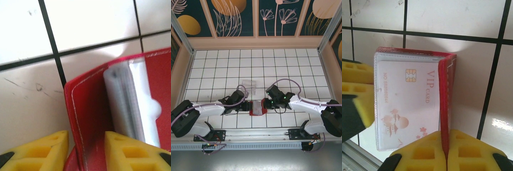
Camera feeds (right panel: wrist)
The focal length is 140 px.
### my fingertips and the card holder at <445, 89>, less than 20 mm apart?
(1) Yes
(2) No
(2) No

